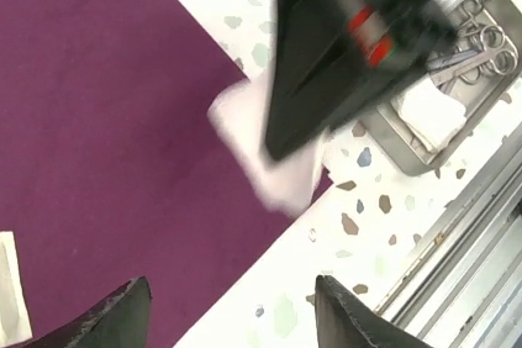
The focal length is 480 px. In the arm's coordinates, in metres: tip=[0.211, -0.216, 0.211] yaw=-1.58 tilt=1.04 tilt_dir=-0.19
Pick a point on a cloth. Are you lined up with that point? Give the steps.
Cloth: at (38, 84)
Spot straight below the gripper: (162, 285)
Offset right in the image ≈ -0.089 m
Offset up in the image ≈ 0.136 m
Image right, in the arm's axes = (cos(yaw), sin(yaw)) = (cos(-1.58), sin(-1.58)) = (-0.009, -1.000)
Image up, in the arm's axes = (-sin(yaw), cos(yaw)) = (1.000, -0.009)
Move = offset right × image right + offset up × image up = -0.089 × (-0.009, -1.000) + 0.136 × (1.000, -0.009) = (0.137, 0.088) m
Goal = tip + move = (0.211, -0.216) + (0.137, 0.088) = (0.348, -0.128) m
Distance to move = √(0.137² + 0.088²) = 0.163 m
Lined up (within 0.02 m)? 0.163 ≥ 0.02, so no
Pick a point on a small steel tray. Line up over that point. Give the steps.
Small steel tray: at (381, 121)
Spot straight below the gripper: (162, 285)
Offset right in the image ≈ 0.170 m
Offset up in the image ≈ 0.132 m
Image right, in the arm's axes = (cos(yaw), sin(yaw)) = (cos(-1.58), sin(-1.58)) = (-0.009, -1.000)
Image up, in the arm's axes = (-sin(yaw), cos(yaw)) = (1.000, -0.009)
Move = offset right × image right + offset up × image up = 0.170 × (-0.009, -1.000) + 0.132 × (1.000, -0.009) = (0.130, -0.171) m
Goal = tip + move = (0.211, -0.216) + (0.130, -0.171) = (0.341, -0.387) m
Distance to move = √(0.130² + (-0.171)²) = 0.215 m
Already lined up (within 0.02 m)? 0.215 ≥ 0.02, so no
